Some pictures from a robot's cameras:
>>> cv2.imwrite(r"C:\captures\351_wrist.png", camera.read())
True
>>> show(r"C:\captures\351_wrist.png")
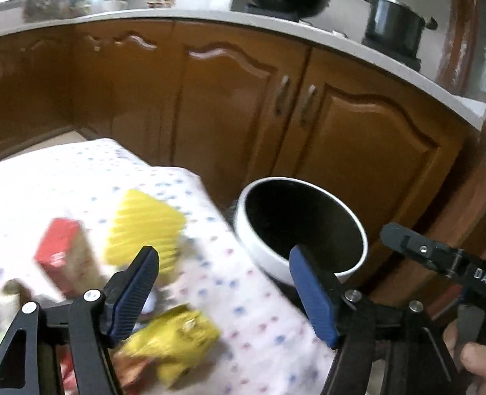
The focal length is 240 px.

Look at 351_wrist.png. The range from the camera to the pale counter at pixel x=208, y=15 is 513 mm.
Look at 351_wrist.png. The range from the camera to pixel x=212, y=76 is 628 mm.
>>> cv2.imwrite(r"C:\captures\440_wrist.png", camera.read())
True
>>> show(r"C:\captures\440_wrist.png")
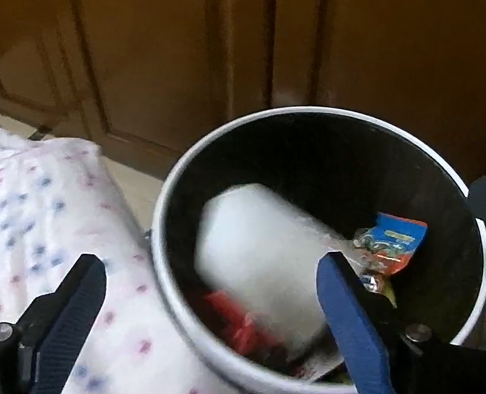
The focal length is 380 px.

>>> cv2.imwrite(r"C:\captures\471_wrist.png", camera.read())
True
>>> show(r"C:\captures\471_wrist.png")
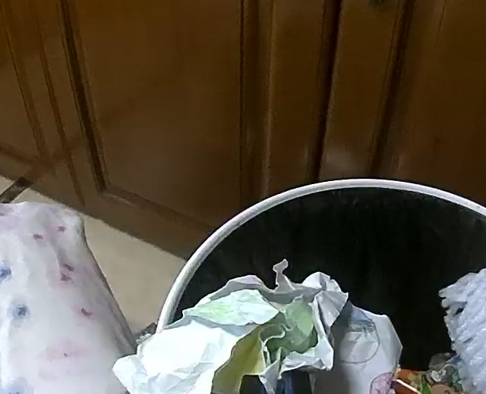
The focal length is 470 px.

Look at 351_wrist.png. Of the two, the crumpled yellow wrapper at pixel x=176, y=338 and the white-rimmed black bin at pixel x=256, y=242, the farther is the white-rimmed black bin.
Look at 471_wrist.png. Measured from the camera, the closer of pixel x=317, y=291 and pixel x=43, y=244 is pixel x=317, y=291.
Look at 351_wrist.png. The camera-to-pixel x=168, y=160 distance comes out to 886 mm.
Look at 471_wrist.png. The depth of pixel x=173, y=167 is 676 mm.
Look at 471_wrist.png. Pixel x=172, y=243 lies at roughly 809 mm from the camera.
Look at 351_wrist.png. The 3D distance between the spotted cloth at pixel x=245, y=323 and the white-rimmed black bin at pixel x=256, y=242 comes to 91 mm.
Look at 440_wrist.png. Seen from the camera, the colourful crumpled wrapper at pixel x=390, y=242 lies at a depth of 271 mm.
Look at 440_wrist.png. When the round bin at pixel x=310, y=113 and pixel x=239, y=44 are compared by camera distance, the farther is pixel x=239, y=44.
